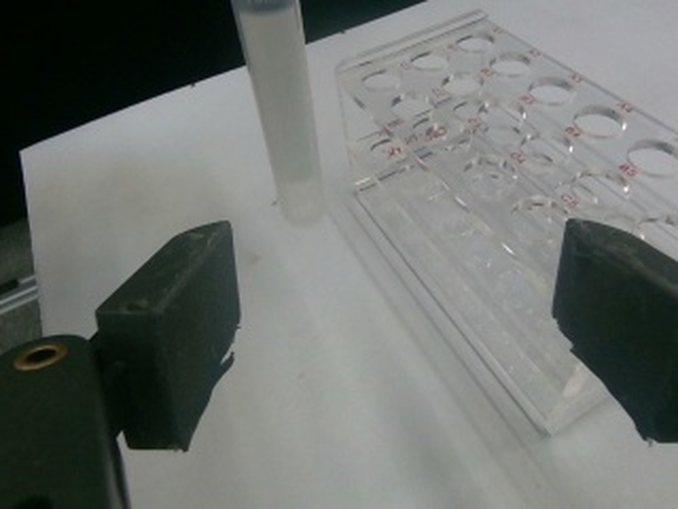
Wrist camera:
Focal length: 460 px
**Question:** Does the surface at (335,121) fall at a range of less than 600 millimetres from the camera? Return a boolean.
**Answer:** true

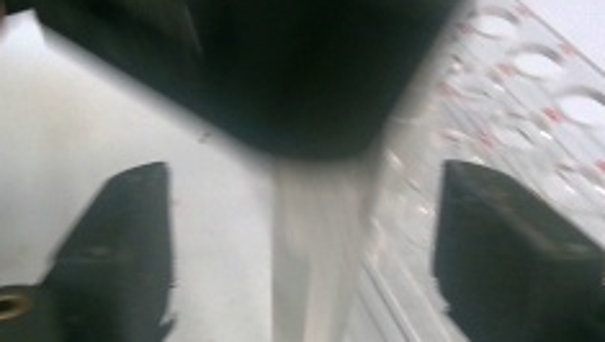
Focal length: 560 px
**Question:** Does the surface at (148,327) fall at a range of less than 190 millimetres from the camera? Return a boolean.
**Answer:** true

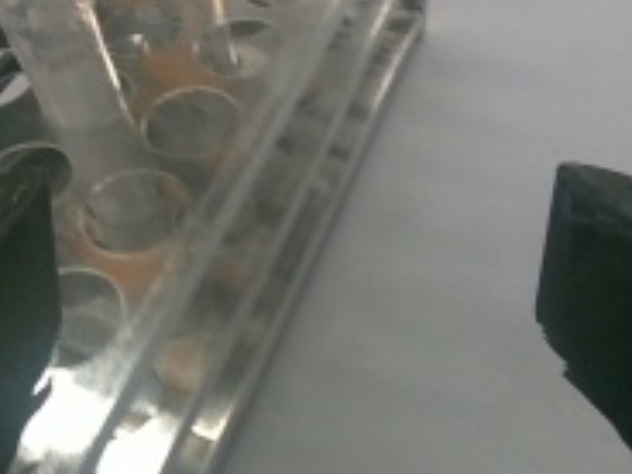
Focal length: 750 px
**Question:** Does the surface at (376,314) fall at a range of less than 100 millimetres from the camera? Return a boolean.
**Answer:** false

